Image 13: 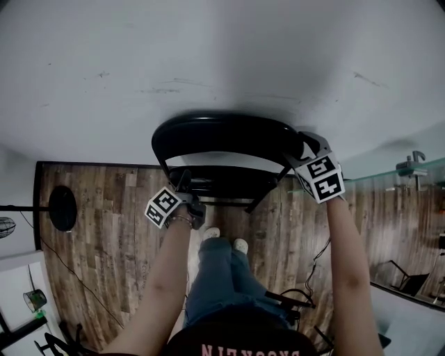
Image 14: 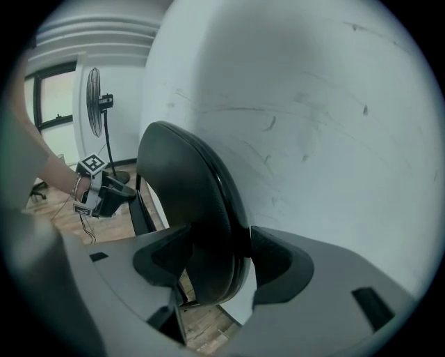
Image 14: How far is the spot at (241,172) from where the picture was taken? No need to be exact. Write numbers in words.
Thirteen centimetres
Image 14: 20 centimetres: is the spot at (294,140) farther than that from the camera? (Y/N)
N
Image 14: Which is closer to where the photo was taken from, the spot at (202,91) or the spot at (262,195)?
The spot at (262,195)
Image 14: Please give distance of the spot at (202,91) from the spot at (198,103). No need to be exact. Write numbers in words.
Two centimetres
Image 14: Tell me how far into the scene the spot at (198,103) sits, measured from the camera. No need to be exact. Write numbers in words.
Sixteen centimetres
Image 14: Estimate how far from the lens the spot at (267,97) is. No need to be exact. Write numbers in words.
Eight centimetres
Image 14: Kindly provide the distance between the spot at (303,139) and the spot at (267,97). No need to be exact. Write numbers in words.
Five centimetres
